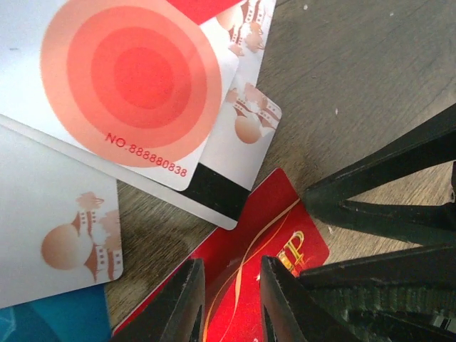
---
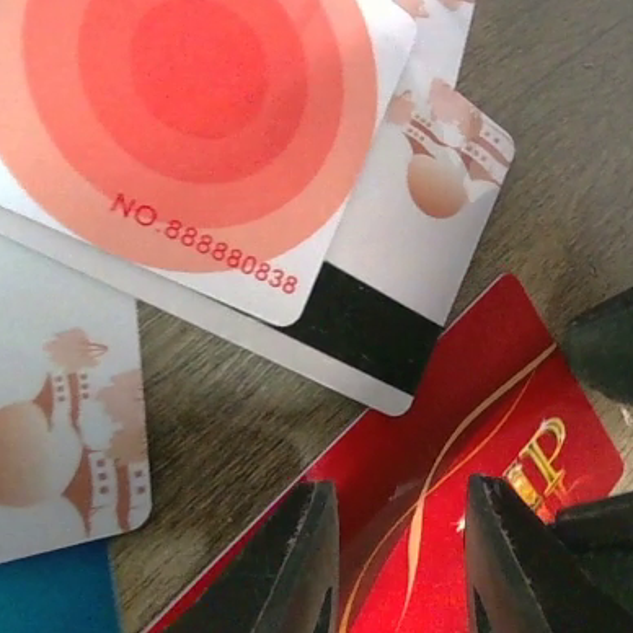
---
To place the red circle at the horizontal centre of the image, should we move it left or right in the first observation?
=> right
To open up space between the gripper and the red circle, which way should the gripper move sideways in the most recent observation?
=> right
